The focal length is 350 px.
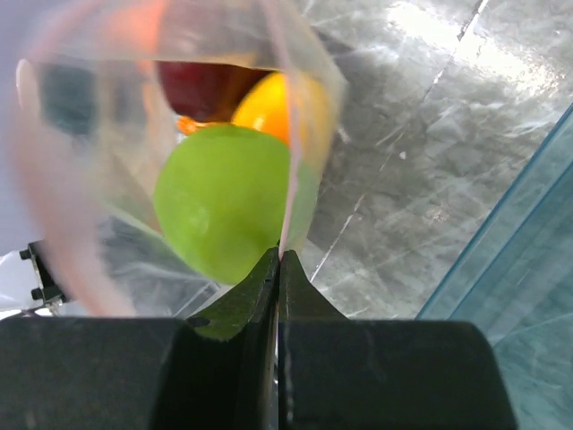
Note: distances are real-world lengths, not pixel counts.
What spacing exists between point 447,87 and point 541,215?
99 mm

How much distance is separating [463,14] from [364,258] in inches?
7.25

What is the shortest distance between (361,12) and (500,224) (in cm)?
18.1

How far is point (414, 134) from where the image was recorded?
0.250 metres

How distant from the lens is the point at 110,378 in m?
0.030

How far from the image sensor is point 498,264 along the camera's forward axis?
8.97 inches

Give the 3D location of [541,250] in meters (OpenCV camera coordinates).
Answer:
(0.151, 0.023, 0.211)

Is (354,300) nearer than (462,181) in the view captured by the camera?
No

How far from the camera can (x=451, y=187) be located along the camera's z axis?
23.9 centimetres

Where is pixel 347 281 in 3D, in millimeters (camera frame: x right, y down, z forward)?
(47, 60, 306)

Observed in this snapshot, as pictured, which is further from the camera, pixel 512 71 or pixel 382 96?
pixel 382 96

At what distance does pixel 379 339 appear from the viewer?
32 mm

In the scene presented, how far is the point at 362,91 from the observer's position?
27.0 centimetres

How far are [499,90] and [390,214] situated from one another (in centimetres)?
10.8

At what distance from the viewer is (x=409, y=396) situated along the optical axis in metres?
0.029

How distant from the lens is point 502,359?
9.24 inches

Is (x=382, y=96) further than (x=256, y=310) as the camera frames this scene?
Yes

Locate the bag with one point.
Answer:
(54, 206)
